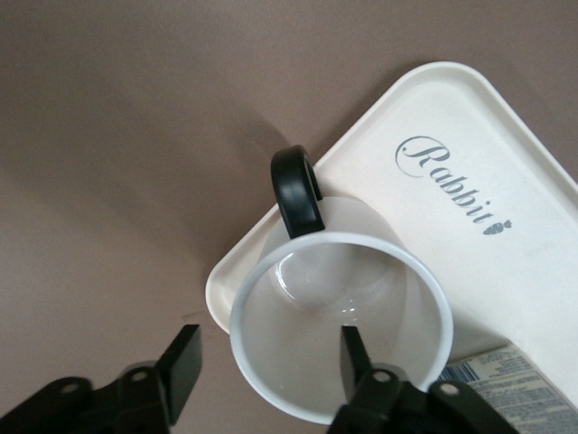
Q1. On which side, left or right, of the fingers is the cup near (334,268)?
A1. right

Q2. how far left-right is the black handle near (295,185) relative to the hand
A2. 1.2 cm to the right

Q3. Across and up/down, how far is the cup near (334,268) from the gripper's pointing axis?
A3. 3.8 cm to the right / 2.4 cm up

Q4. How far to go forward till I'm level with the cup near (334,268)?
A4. 7.0 cm

